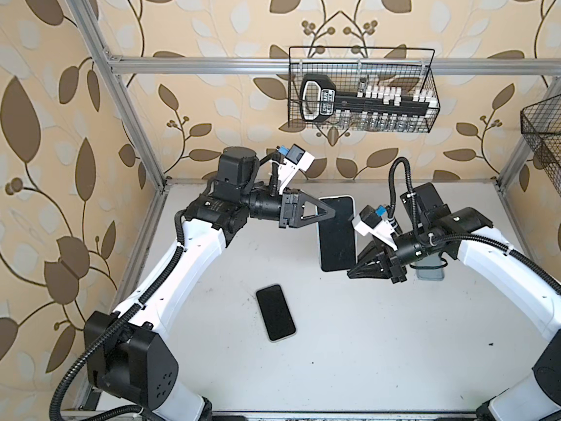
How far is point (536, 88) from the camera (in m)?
0.99
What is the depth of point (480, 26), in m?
0.87
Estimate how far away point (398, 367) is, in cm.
85.2
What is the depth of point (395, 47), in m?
0.91
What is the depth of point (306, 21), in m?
0.86
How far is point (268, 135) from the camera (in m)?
1.12
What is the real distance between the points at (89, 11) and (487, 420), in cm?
121.6
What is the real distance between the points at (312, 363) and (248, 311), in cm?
21.0
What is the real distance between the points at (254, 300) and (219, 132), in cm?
52.3
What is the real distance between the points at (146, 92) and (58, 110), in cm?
27.3
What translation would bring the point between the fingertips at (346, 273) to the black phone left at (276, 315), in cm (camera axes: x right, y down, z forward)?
-15.8, 13.7, 20.2
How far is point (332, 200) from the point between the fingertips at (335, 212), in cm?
2.4
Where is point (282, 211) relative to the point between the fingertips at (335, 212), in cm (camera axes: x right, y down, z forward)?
-9.3, -0.1, -4.8
